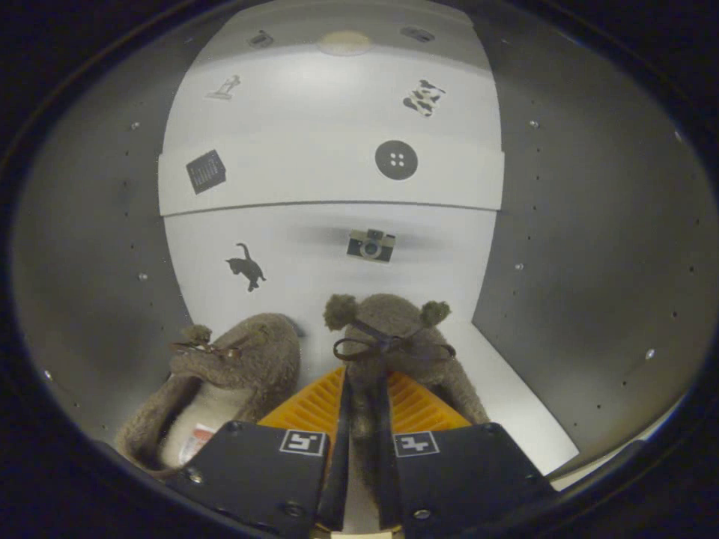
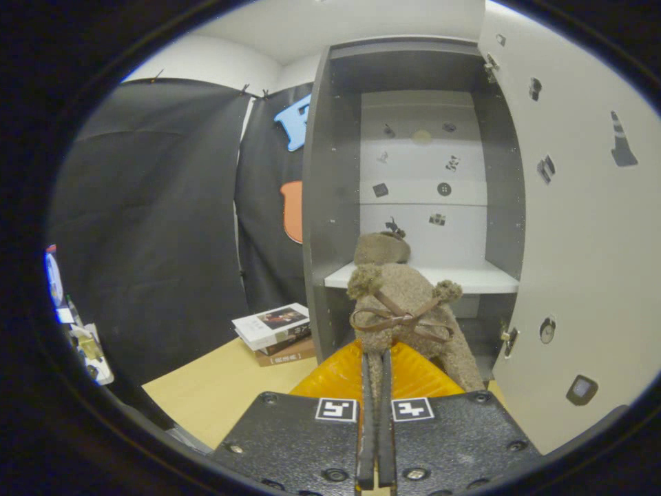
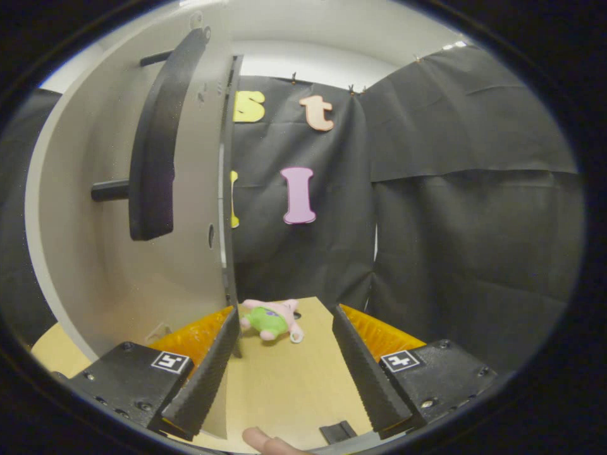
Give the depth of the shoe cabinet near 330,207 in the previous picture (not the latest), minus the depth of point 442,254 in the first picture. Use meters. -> 0.19
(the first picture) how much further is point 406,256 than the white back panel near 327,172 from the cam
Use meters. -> 0.04
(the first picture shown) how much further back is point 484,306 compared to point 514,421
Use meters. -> 0.12
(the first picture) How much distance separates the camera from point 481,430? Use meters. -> 0.06
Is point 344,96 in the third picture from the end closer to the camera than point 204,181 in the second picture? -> yes
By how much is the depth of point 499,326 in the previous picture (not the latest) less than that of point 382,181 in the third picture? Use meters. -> 0.61
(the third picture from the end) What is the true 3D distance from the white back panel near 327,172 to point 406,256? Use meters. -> 0.11
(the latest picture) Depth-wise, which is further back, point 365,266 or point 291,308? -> point 365,266
